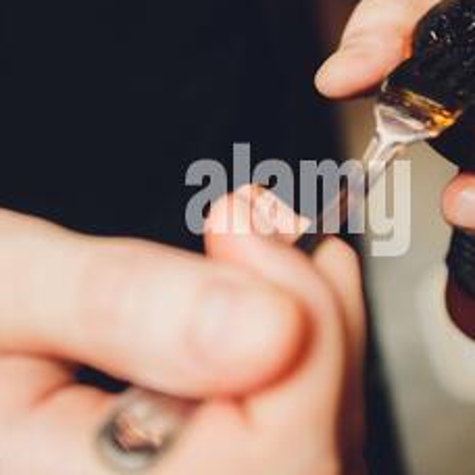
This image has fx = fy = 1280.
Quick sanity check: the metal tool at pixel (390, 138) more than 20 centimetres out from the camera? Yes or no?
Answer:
yes
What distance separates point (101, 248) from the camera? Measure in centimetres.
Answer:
approximately 30 centimetres
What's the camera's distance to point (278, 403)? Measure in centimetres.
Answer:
approximately 29 centimetres
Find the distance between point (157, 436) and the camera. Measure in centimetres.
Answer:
approximately 29 centimetres
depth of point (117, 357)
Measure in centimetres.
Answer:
approximately 29 centimetres
